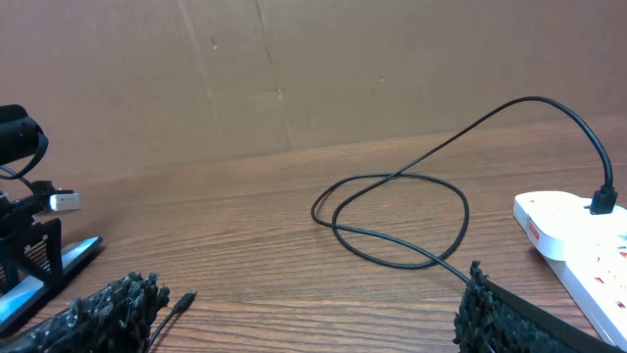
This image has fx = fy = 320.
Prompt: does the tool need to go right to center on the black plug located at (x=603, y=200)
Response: yes

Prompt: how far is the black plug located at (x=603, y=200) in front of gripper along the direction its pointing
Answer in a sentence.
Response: The approach depth from the fingertips to the black plug located at (x=603, y=200) is about 0.164 m.

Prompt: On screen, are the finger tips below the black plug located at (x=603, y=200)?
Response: Yes.

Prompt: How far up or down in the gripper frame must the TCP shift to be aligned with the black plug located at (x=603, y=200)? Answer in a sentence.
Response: The up/down move of the end effector in its own frame that lines it up with the black plug located at (x=603, y=200) is 0.059 m down.

